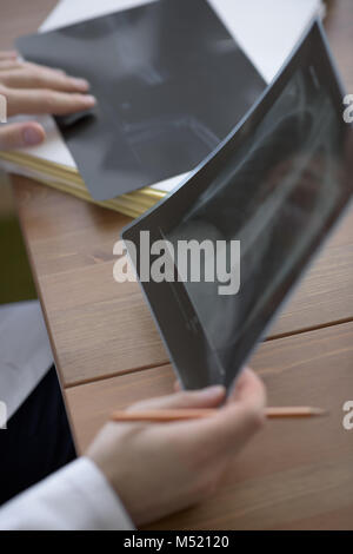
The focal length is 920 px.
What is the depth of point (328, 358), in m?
0.81
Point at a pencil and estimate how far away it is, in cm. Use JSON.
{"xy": [210, 410], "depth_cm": 71.5}
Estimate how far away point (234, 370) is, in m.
0.72
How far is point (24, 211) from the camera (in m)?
0.95
